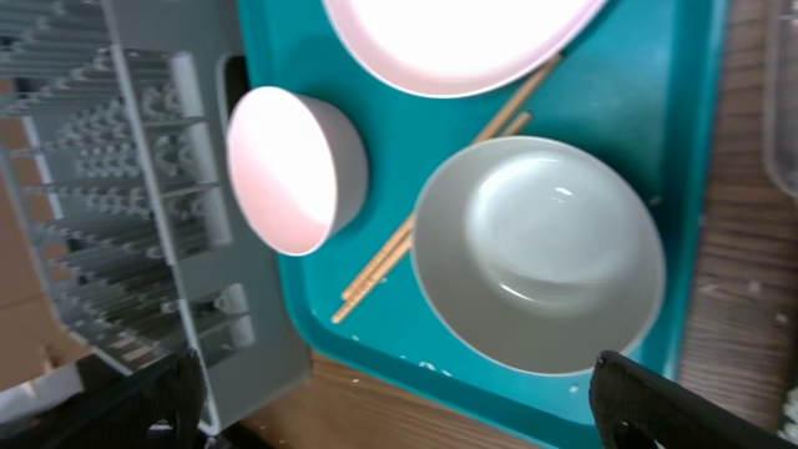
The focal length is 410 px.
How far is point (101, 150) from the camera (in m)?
0.542
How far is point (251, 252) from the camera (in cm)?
35.7
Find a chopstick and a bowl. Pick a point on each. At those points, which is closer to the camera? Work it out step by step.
Chopstick: pixel (394, 248), depth ≈ 29.7 cm
Bowl: pixel (539, 260), depth ≈ 23.3 cm
Compare the depths: 23.3 < 29.7
Closer to the camera: bowl
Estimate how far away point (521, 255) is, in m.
0.238
